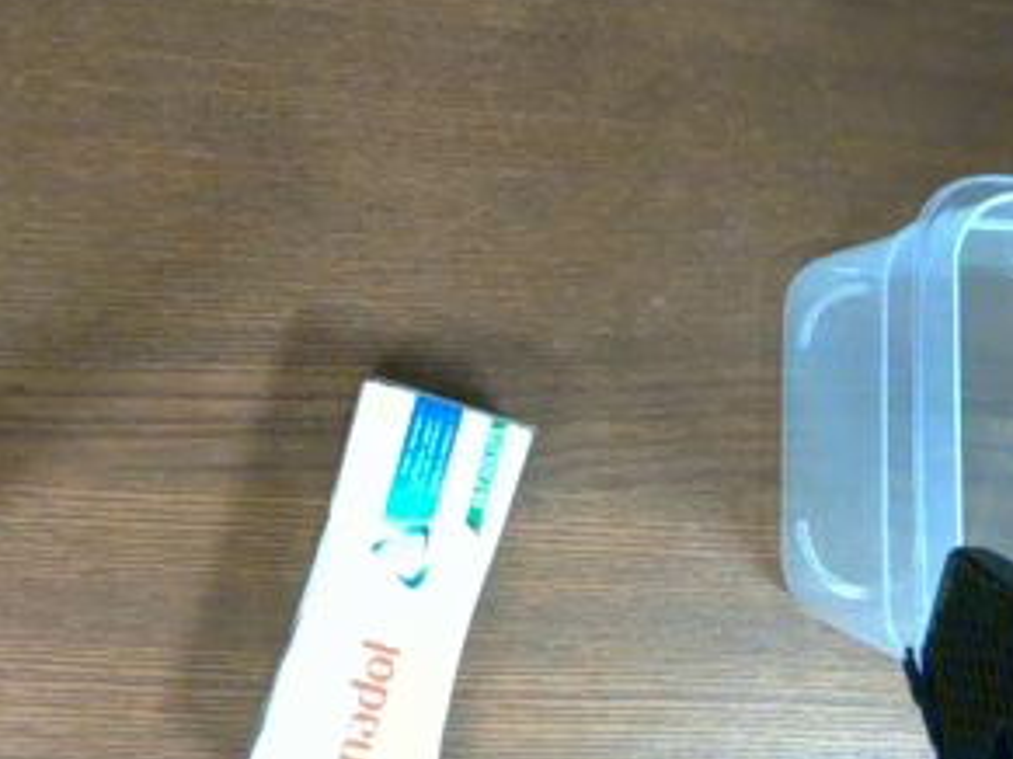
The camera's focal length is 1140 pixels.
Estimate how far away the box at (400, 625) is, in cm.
31.5
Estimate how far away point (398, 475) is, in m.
0.312
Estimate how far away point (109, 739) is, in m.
0.322
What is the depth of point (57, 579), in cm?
32.6
